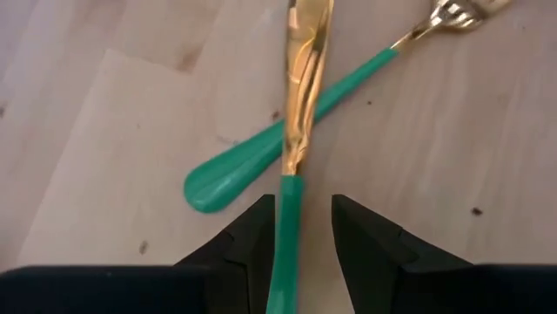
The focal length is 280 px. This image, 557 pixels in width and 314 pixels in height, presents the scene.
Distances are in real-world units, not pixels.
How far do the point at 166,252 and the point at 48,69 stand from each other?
0.352ft

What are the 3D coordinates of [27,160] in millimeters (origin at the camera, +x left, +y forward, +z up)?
(121, 133, 0)

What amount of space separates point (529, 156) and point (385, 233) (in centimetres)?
9.1

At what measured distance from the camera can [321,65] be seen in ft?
0.402

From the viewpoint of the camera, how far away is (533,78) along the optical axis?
0.393ft

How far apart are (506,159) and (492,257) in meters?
0.041

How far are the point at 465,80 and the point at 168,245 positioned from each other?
0.149 m

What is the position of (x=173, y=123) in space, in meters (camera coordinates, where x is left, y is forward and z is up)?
(0.049, 0.129, 0.017)

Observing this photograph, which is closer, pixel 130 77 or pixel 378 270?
pixel 378 270

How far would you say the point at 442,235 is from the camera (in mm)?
116

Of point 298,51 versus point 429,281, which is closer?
point 429,281

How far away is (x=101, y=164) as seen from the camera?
0.426 feet

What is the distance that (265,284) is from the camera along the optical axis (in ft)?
0.282

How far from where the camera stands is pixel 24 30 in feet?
0.459

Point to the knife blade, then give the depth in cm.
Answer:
[306,78], 12.1 cm

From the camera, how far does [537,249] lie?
0.113 metres

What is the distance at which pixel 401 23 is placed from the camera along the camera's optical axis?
126mm
